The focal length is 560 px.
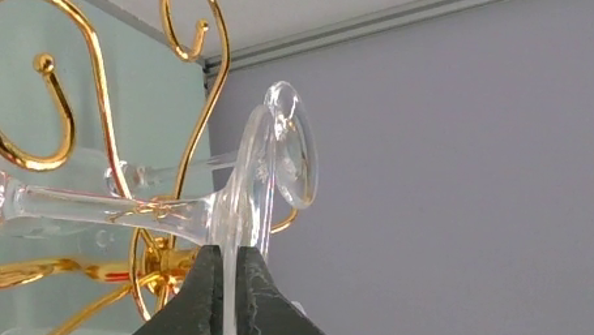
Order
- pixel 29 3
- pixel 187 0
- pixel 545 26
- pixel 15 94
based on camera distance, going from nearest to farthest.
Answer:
pixel 15 94 < pixel 29 3 < pixel 187 0 < pixel 545 26

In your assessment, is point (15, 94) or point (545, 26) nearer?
point (15, 94)

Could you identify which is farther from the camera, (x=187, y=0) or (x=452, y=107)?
(x=452, y=107)

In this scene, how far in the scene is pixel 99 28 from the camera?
2.410 feet

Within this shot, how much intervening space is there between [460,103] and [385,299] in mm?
333

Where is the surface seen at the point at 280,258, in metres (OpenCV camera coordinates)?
(-0.033, 0.161, 0.986)

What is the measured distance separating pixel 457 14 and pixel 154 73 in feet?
1.607

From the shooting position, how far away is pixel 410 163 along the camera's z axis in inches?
36.62

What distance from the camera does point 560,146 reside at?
0.861 m

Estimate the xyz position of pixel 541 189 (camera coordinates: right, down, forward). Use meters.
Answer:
(0.356, 0.034, 0.863)

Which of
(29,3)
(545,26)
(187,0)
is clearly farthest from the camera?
(545,26)

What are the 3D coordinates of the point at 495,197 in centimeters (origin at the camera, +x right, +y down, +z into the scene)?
(29.8, 4.7, 88.3)

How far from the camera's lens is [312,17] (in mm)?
936

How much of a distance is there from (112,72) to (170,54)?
6.83 inches

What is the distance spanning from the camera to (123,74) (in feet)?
2.510

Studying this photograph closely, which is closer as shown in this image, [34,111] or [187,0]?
[34,111]

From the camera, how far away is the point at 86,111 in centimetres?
67.5

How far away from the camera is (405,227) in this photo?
921mm

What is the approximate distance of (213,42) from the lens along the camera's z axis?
98.2 centimetres

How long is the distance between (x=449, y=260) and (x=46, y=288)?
59.8 cm

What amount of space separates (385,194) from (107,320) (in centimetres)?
49.0

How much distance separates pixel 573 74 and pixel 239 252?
85.9 centimetres

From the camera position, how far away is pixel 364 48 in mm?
977
